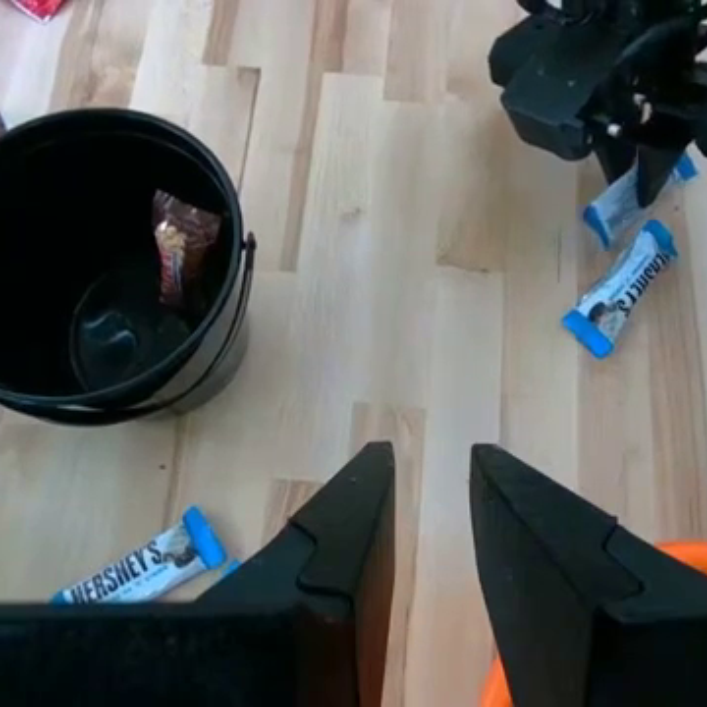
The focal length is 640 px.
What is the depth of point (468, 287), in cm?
40.1
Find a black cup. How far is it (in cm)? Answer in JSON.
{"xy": [79, 256], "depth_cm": 38.0}
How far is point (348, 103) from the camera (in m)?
0.441
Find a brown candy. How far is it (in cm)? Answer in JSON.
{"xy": [185, 224], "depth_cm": 33.4}
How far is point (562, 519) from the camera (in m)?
0.076
